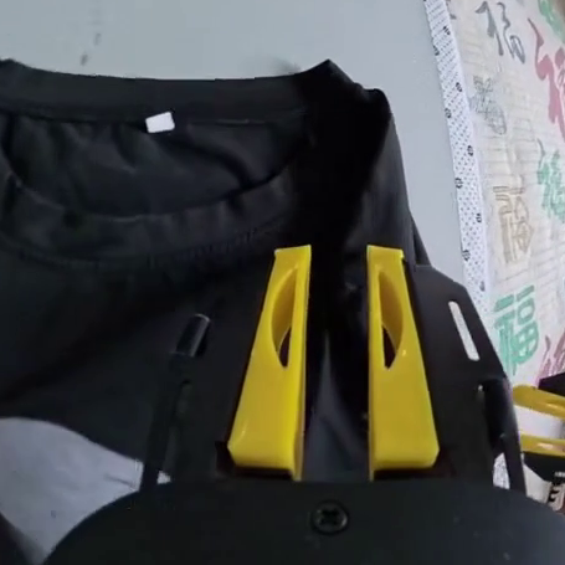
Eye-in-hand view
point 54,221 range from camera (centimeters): 14.3
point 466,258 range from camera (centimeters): 27.5
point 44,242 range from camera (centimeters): 14.3
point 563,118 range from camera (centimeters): 38.8
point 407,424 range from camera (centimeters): 6.6
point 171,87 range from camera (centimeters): 16.3
